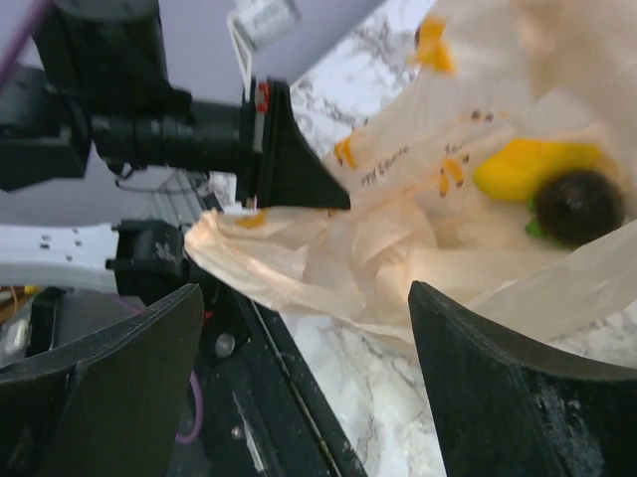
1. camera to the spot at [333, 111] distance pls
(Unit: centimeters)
57.3 cm.
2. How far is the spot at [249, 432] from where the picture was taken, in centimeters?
41.4 cm.
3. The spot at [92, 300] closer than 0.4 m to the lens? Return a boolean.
False
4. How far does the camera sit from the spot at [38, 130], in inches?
9.9 in.
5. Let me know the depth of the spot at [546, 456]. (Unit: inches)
2.4 in.
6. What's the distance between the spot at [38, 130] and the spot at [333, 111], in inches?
15.7 in.
